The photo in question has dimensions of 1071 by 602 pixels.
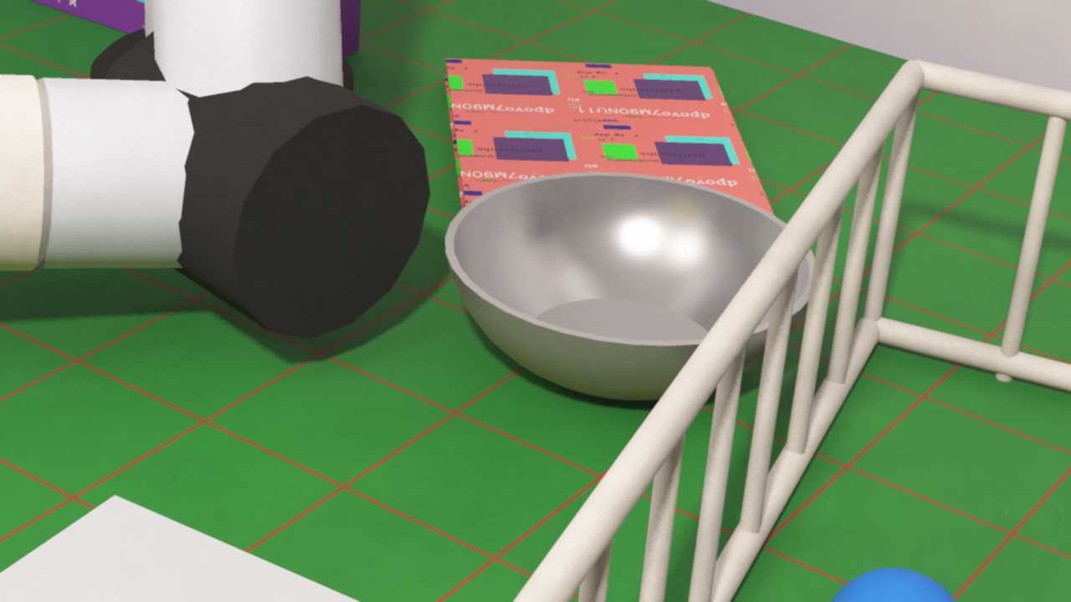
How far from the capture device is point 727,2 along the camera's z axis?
1.095m

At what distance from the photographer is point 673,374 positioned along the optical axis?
0.662 m

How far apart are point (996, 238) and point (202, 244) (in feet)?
1.114

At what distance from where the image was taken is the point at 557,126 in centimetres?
87.1

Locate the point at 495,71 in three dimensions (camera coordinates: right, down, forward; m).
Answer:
(-0.018, -0.102, 0.920)

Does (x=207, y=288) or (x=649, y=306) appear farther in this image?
(x=649, y=306)

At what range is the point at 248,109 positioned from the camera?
0.654m

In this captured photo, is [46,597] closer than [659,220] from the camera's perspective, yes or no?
Yes

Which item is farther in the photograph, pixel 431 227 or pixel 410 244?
pixel 431 227

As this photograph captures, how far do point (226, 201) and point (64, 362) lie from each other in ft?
0.317

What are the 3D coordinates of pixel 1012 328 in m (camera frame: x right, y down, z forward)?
(0.166, 0.009, 0.719)

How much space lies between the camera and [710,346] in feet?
1.684

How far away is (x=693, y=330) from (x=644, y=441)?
267 mm

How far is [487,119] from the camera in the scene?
0.873 m

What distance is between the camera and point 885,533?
64.0 cm

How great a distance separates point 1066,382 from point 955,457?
6.3cm

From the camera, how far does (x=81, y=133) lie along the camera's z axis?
25.42 inches
